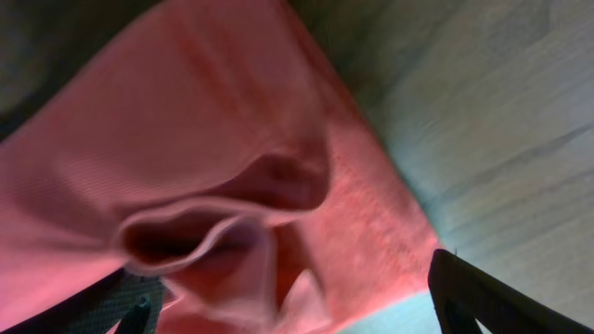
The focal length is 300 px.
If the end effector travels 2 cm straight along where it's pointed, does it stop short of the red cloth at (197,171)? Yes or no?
no

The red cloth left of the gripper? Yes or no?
yes

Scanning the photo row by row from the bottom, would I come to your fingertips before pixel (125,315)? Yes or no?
no

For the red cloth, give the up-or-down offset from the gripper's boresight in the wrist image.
up by 3.2 cm

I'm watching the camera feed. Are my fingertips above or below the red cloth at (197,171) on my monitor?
below

